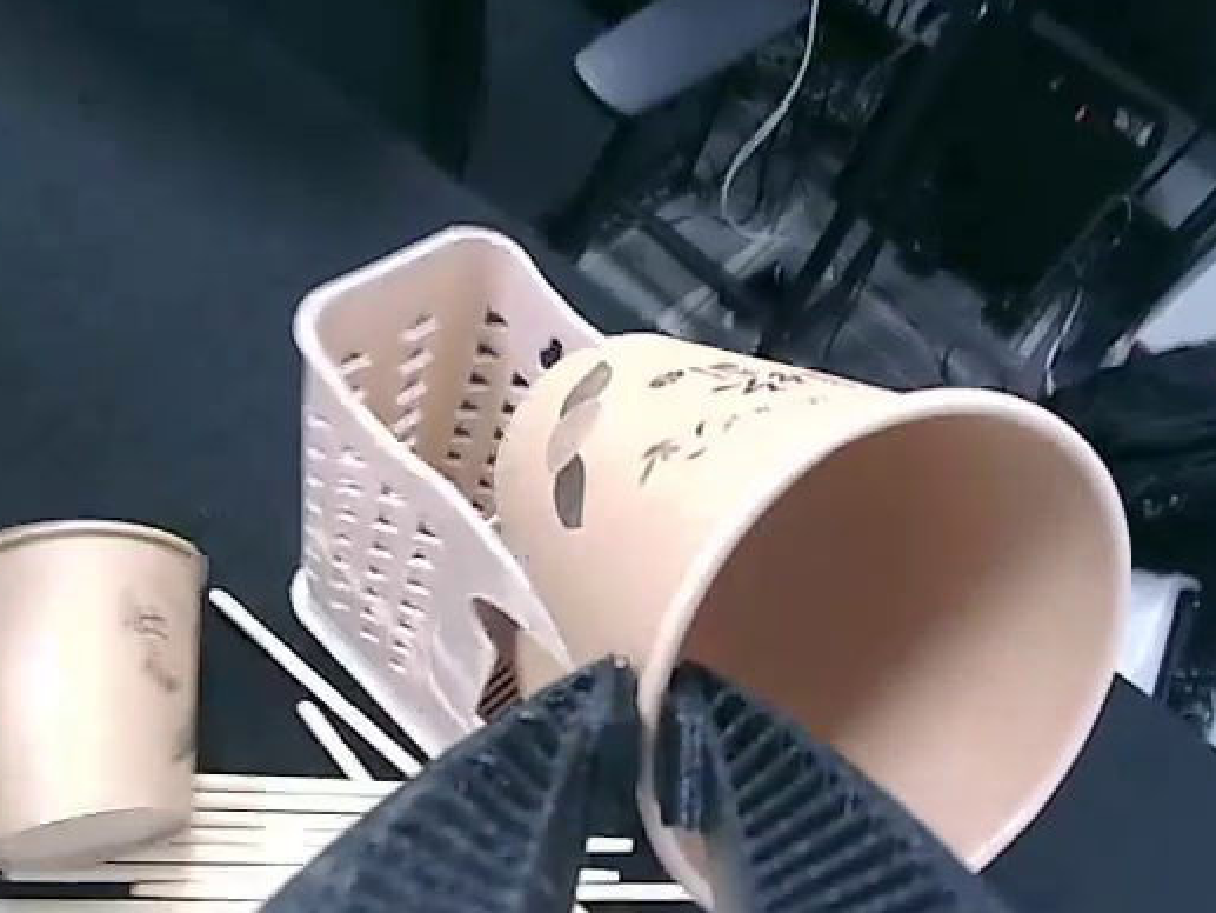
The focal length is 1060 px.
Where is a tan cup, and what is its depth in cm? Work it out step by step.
Location: (83, 610)
Edge pixels: (84, 521), (84, 860)
Size in the image = 860 − 521 = 339 px
Physical size ≈ 10.2 cm
Depth = focal length × physical size / size in the image = 1060 × 10.2 / 339 = 31.9 cm
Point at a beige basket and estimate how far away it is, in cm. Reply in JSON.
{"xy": [422, 347], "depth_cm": 35.8}
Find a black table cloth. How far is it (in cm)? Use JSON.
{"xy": [165, 182], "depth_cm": 47.0}
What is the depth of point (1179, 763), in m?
0.499
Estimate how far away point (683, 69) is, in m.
0.757
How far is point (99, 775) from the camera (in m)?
0.305
